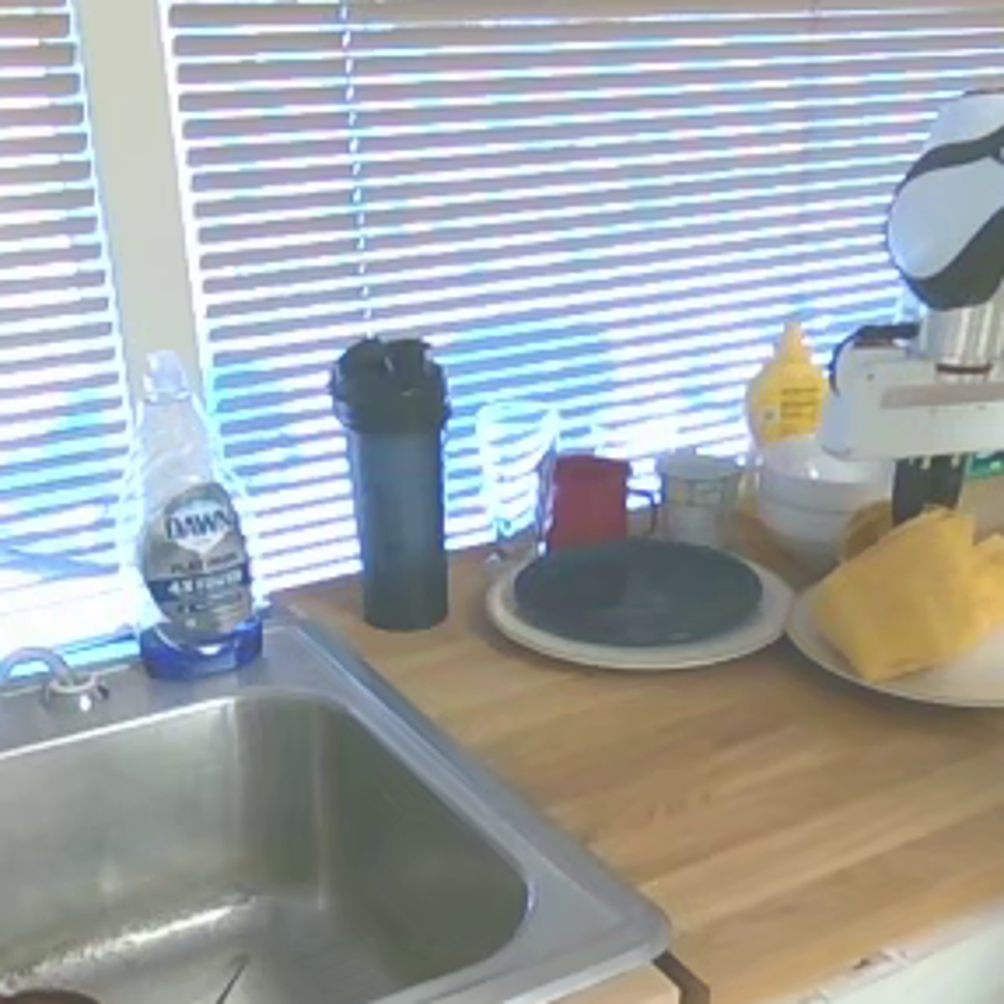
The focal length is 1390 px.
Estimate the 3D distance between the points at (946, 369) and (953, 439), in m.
0.060
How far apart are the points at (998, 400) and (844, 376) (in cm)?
13.6
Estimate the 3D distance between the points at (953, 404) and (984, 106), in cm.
20.6
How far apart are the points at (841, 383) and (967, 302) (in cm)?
13.9
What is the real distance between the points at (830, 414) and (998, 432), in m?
0.145
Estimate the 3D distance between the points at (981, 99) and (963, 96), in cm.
1.3
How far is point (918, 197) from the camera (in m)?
0.853
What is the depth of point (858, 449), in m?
1.010
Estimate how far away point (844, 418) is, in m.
0.995
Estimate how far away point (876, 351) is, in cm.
99.8
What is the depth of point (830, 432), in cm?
100.5
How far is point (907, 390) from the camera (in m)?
1.007
